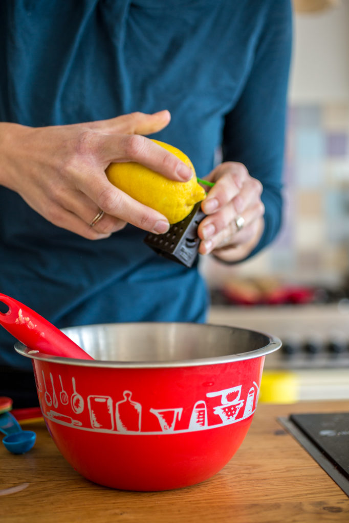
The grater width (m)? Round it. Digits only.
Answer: 0.04
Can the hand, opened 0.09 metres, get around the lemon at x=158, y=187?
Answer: yes
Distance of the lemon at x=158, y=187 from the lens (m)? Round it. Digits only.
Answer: 0.68
